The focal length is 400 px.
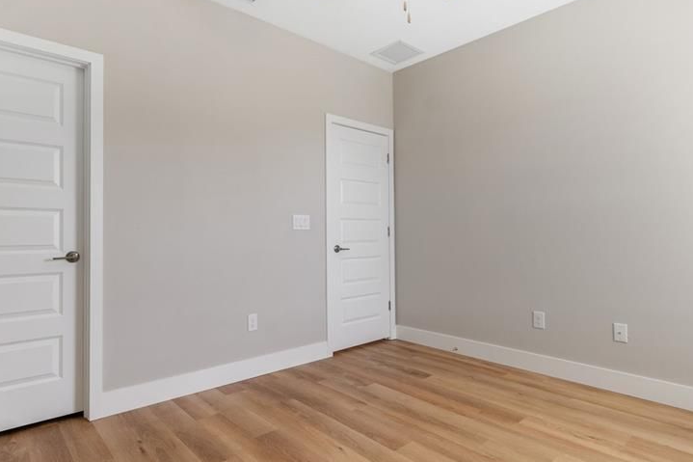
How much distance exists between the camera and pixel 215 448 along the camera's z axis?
200cm

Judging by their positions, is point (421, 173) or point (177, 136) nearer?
point (177, 136)

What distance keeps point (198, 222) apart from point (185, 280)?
0.41m

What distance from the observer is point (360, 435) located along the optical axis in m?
2.14

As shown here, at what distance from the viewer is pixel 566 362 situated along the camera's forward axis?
10.0 feet

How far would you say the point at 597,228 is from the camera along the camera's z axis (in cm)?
297

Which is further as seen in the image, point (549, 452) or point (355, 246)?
point (355, 246)

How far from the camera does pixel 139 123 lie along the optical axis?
2557 mm

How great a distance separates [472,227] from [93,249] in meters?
2.97

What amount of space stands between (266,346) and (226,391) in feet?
1.63

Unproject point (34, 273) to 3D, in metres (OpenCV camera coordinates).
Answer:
(-1.79, 0.24, 2.22)

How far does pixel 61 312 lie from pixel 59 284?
0.17 metres

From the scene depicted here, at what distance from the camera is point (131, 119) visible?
253 centimetres

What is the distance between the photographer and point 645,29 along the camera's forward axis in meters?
2.78

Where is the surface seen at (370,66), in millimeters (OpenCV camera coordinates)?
(236, -1671, 4135)

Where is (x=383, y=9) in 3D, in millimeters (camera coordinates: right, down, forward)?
(273, -1692, 3126)

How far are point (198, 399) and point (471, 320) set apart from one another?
7.82 ft

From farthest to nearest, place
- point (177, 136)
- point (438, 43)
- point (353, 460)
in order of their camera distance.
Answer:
point (438, 43)
point (177, 136)
point (353, 460)

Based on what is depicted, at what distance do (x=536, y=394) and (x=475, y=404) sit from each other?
1.67ft

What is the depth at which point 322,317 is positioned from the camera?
141 inches

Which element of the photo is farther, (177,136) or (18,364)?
(177,136)

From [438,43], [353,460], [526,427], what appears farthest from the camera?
[438,43]

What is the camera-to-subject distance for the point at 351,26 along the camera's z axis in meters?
3.37
